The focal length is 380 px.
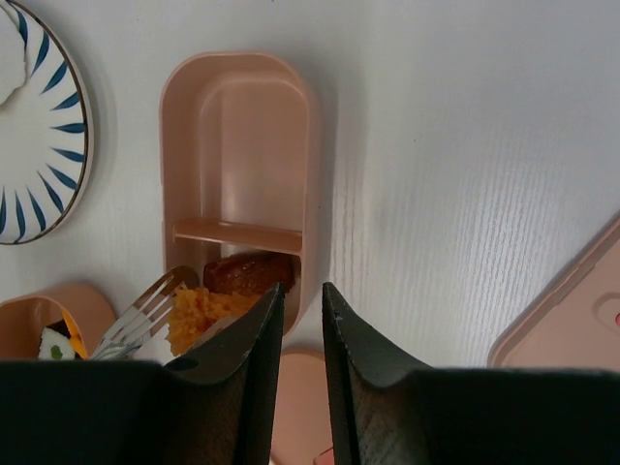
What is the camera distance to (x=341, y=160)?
26.0cm

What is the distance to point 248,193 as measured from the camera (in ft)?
0.915

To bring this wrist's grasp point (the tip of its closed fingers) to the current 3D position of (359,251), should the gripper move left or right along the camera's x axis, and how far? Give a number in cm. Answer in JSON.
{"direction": "right", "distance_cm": 3.9}

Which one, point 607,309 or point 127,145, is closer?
point 607,309

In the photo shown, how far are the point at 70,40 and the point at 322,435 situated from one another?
371mm

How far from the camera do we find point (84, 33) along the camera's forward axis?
0.959ft

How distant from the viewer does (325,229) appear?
27.2 cm

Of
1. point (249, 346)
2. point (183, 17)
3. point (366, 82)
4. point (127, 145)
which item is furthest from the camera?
point (127, 145)

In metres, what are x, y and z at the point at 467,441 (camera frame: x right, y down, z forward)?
(0.013, 0.017, 0.030)

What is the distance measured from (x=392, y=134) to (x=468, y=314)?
132mm

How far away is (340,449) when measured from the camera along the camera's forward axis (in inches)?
3.26

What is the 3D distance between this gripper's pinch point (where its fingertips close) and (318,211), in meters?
0.124

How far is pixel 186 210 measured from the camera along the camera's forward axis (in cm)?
27.7

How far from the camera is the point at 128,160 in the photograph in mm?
304

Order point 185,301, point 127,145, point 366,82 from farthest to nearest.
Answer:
point 127,145 > point 366,82 > point 185,301

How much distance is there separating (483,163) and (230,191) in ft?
0.574

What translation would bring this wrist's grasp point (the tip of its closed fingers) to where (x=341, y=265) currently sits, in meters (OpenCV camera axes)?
(0.026, 0.001, 0.125)

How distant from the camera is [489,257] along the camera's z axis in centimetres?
24.7

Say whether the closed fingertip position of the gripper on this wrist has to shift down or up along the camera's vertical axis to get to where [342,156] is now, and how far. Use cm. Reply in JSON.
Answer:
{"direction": "up", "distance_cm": 7.4}

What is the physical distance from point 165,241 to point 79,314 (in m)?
0.113

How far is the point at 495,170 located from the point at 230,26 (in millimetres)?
203

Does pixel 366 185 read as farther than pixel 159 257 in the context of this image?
No

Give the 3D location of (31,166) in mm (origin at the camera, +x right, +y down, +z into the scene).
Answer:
(-240, -60, 323)

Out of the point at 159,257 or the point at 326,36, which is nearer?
the point at 326,36

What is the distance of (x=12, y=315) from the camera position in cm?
33.3

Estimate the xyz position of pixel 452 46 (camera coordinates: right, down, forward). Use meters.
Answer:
(0.087, -0.116, 0.229)

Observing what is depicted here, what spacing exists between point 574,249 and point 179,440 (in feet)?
0.859
